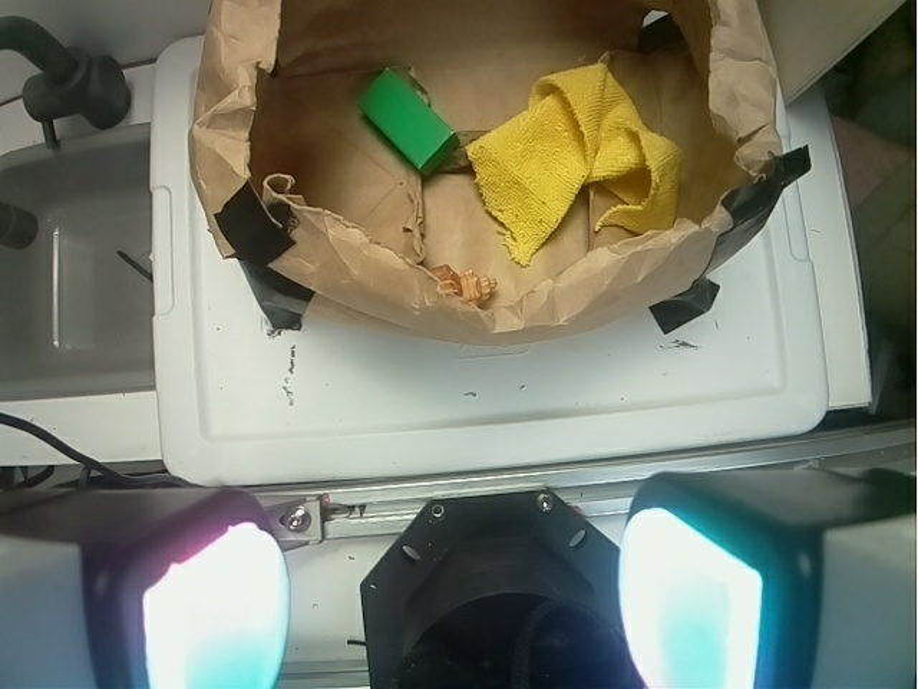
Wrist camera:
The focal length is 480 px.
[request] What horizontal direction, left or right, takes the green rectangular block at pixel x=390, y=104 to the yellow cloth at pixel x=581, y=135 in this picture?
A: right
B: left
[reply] A: right
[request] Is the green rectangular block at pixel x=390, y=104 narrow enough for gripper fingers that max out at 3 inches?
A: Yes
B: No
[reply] A: Yes
